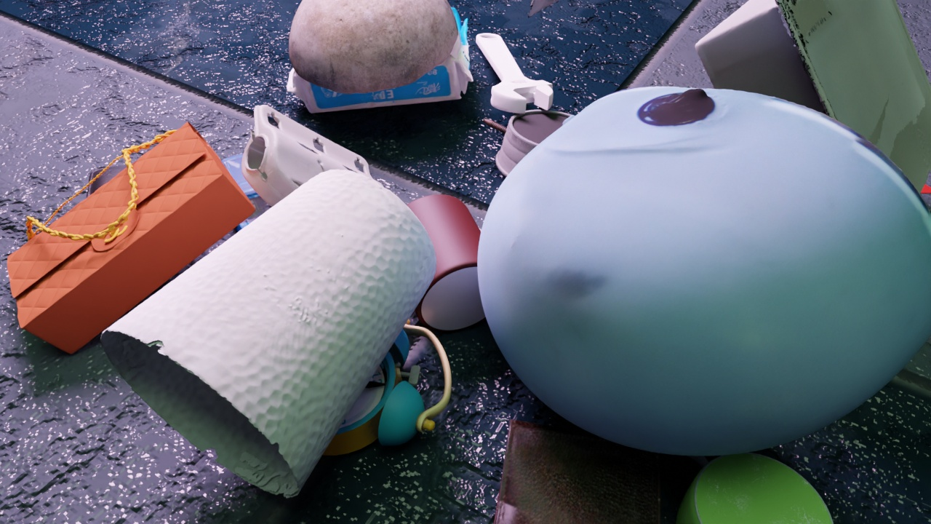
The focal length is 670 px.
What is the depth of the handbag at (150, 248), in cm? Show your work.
Opposite edges: (18, 324), (225, 166)
Physical size ≈ 19.9 cm
Size in the image = √((225 - 18)² + (324 - 166)²) = 260 px
Depth = focal length × physical size / size in the image = 670 × 19.9 / 260 = 51.3 cm
